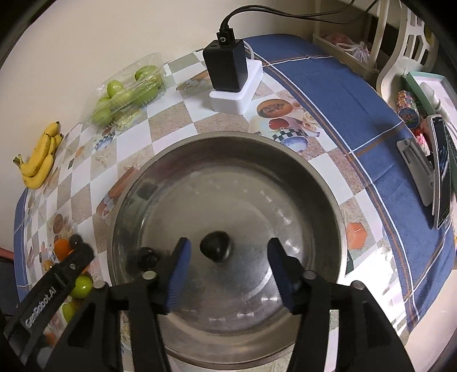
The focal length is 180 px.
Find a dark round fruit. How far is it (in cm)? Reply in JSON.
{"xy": [216, 247], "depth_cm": 14.5}
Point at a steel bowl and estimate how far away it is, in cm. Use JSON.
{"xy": [320, 183], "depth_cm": 14.1}
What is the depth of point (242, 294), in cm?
15.2
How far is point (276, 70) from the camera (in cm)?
24.7
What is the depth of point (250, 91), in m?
0.213
